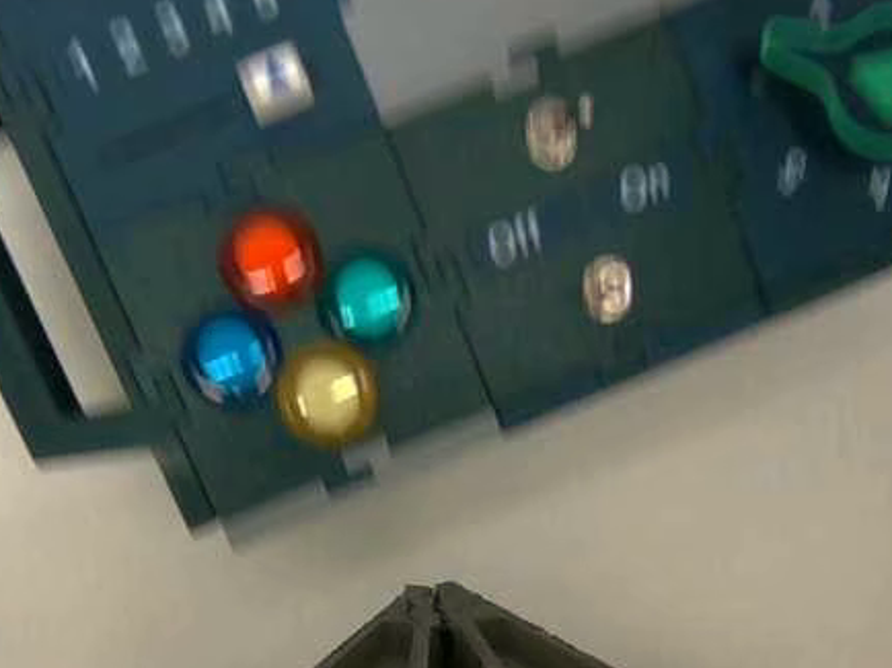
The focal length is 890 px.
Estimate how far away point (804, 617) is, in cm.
41.3
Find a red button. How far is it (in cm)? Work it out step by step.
Position in the image: (270, 255)
Endpoints: (256, 209), (284, 306)
Size in pixels = √((284 - 256)² + (306 - 209)²) = 101 px
Real size ≈ 3.1 cm
Depth = focal length × real size / size in pixels = 890 × 3.1 / 101 = 27.3 cm
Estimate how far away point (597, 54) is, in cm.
28.5
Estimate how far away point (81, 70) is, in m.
0.271
